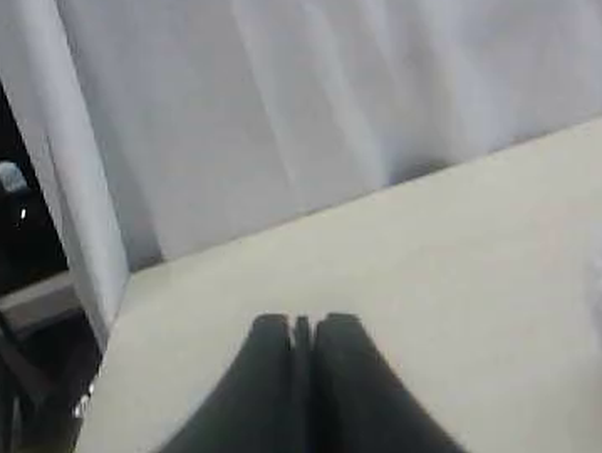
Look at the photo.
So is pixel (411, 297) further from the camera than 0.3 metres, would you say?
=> yes
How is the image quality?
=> The image is soft and blurry, with little fine detail.
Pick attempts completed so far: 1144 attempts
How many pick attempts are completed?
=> 1144 attempts
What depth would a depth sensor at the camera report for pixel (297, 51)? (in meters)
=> 0.662 metres
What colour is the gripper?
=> Dark grey or black
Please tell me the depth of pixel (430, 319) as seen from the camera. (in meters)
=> 0.514 metres
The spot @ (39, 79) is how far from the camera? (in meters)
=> 0.615 metres
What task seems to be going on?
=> Unclear; gripper over a mostly bare table
